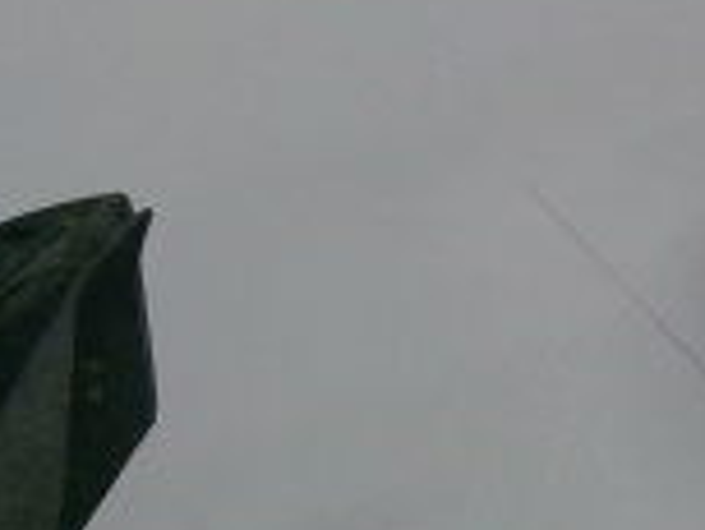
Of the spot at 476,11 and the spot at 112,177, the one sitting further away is the spot at 476,11.
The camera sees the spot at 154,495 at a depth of 200 mm.
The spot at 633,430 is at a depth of 207 mm.
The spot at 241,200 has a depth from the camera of 273 mm.
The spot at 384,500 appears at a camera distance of 197 mm.
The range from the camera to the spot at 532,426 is 209 mm.
